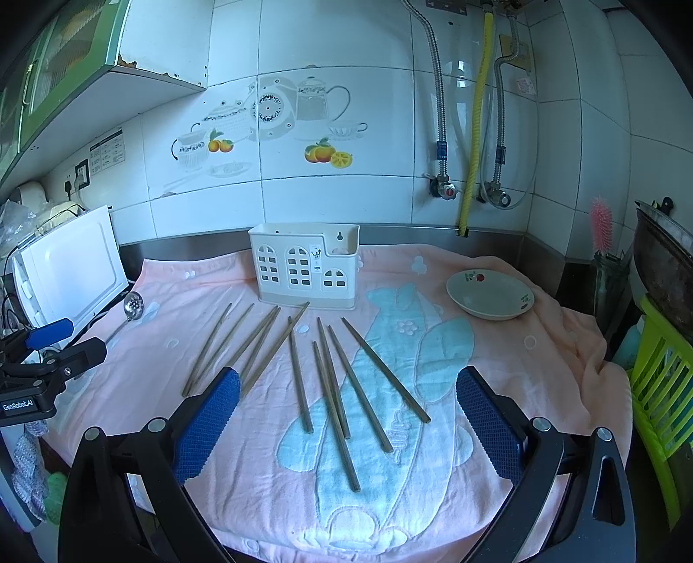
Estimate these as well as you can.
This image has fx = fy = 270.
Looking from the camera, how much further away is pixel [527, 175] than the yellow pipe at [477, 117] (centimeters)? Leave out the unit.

10.0

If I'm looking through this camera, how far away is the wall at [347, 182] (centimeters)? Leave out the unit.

53.4

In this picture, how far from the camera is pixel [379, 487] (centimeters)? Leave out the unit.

21.0

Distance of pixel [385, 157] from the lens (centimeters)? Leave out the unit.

50.6

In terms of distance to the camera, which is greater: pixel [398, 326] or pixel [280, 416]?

pixel [398, 326]

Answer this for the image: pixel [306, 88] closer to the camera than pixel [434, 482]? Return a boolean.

False

